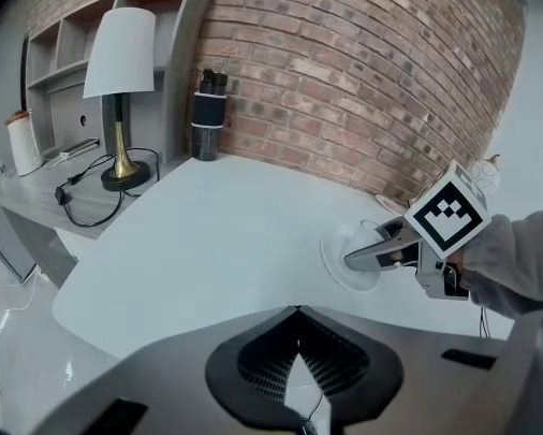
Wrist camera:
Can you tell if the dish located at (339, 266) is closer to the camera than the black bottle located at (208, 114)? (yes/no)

Yes

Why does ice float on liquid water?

Ice floats because it is less dense than liquid water.

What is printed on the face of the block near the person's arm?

A black and white square marker

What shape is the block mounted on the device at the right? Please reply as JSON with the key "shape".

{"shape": "cube"}

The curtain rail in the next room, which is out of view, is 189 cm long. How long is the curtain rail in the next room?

189 cm

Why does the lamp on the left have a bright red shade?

It doesn't; the shade is white.

